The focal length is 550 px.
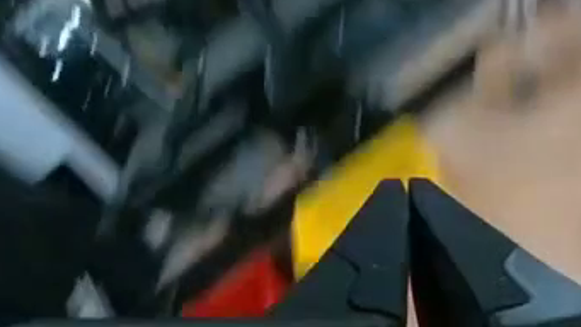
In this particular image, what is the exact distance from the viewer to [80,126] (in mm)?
3821

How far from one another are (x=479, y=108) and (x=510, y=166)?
0.472 ft

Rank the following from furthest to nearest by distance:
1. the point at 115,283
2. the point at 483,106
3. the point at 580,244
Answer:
1. the point at 115,283
2. the point at 483,106
3. the point at 580,244

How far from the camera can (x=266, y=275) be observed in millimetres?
595

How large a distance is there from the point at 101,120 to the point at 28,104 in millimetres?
440

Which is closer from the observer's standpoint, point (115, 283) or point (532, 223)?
point (532, 223)

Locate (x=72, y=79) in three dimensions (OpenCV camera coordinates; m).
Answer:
(-1.418, -0.563, 3.757)

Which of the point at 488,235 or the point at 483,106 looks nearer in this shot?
the point at 488,235

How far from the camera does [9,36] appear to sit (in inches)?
143.81

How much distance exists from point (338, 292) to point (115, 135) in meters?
4.016

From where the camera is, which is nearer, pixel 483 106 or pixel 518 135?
pixel 518 135

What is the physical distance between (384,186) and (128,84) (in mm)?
3963

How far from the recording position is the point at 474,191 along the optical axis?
0.519m

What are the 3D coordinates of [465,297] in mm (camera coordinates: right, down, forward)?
(21, 16, 67)

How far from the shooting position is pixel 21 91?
3646 millimetres

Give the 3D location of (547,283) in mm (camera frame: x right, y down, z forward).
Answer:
(30, 14, 63)

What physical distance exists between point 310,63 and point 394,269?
642mm

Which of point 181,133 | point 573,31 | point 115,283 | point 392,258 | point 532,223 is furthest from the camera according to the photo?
point 181,133

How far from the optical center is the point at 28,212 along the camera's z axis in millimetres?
694

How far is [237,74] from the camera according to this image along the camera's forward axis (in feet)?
3.646

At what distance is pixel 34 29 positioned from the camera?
12.043ft

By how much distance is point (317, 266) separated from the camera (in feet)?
0.231

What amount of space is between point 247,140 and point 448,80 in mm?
506
